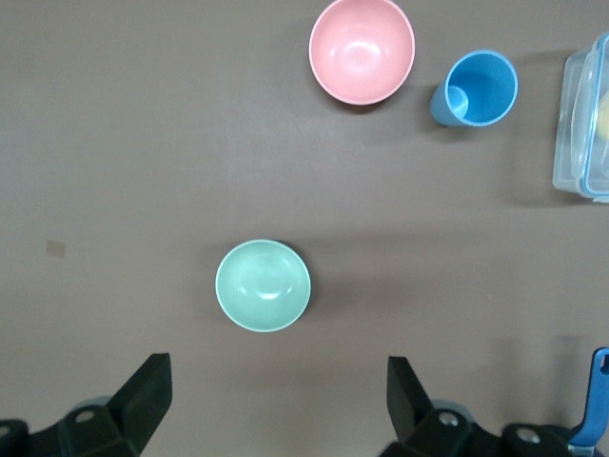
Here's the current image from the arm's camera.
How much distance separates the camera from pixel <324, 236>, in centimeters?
55.9 cm

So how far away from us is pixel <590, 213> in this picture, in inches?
21.3 in

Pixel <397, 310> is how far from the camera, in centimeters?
57.2 cm

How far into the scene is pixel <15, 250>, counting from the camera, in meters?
0.577 m

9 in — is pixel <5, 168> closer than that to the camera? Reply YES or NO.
NO

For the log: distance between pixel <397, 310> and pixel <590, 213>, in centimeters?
31.9 cm

